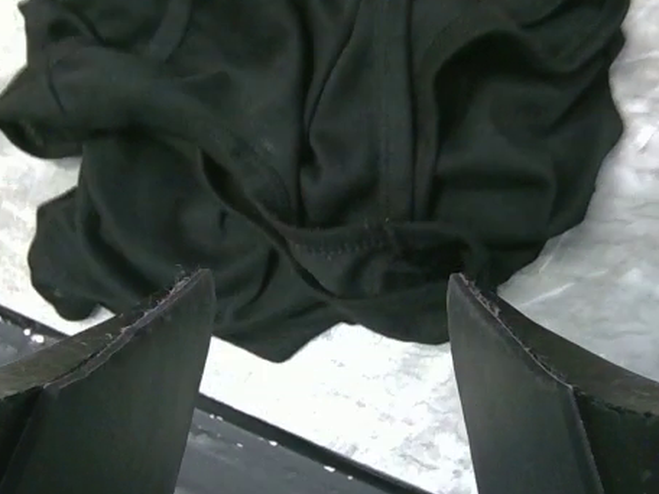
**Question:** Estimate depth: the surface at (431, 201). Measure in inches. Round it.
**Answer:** 9 inches

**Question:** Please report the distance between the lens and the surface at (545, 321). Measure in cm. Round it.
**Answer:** 26 centimeters

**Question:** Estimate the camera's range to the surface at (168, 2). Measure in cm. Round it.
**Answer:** 27 centimeters

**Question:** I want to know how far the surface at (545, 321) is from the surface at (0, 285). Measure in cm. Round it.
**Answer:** 29 centimeters

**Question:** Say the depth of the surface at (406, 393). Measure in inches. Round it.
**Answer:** 11 inches

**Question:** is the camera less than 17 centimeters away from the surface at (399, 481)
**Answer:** no

